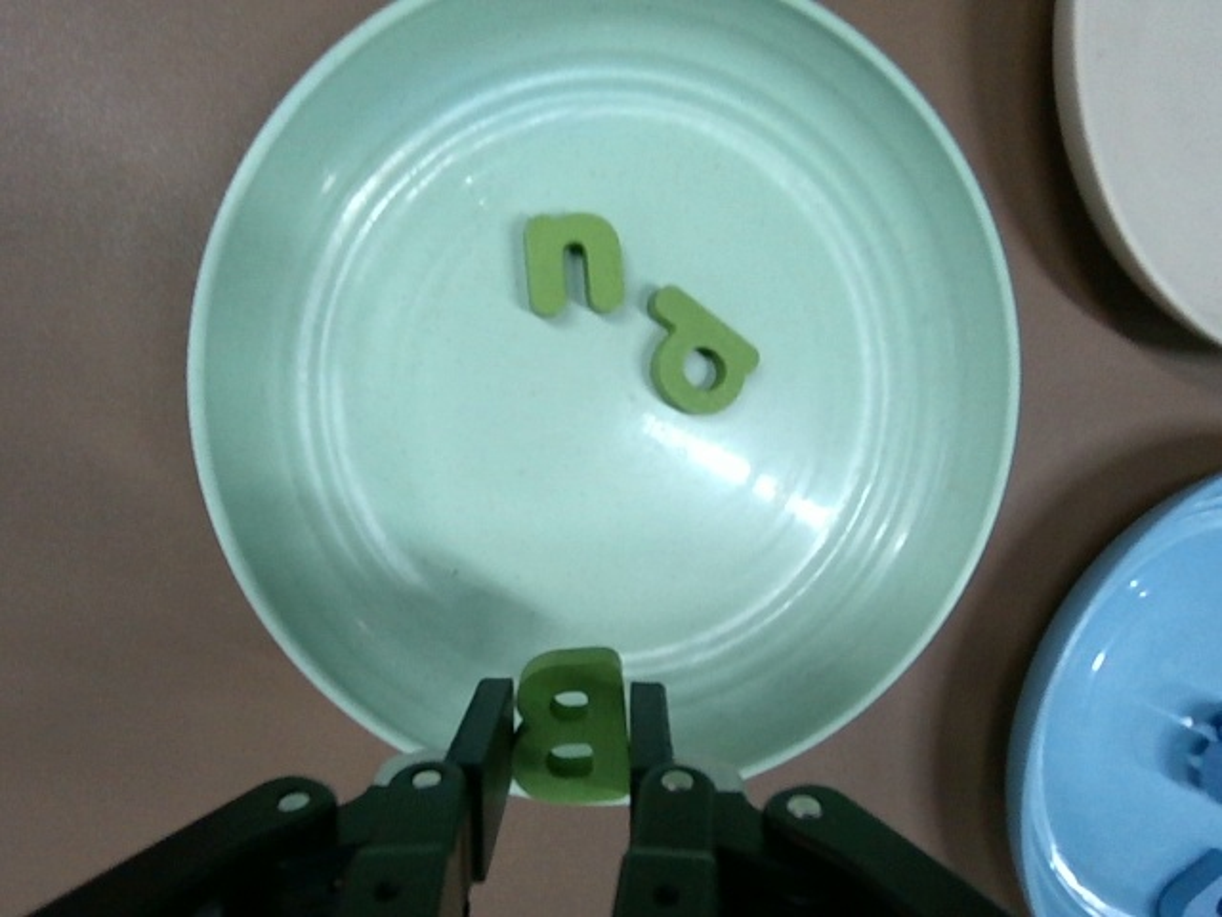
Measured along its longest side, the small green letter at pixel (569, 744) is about 31mm.
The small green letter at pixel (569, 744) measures 20mm across.
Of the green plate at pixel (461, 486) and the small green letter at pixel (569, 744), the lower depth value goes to the small green letter.
